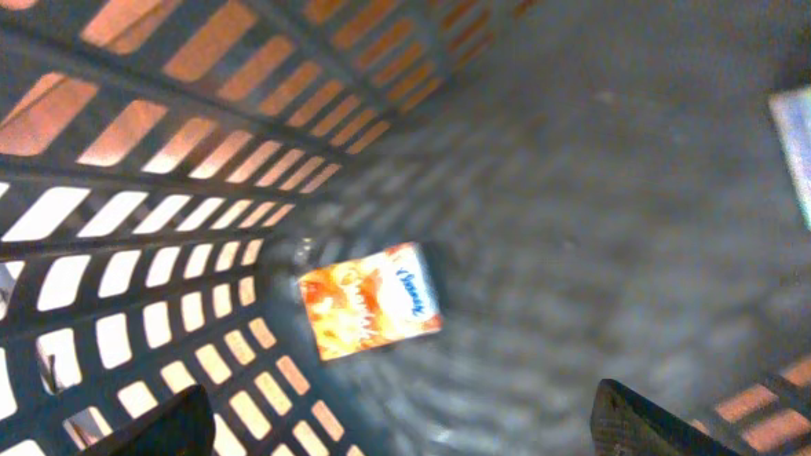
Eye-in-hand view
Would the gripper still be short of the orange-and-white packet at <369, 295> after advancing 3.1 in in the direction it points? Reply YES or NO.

YES

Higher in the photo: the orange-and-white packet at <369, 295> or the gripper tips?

the orange-and-white packet at <369, 295>

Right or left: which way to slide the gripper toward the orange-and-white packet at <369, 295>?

left

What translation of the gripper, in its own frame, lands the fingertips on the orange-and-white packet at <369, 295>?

0.8 in to the left, 2.7 in down, 6.1 in forward

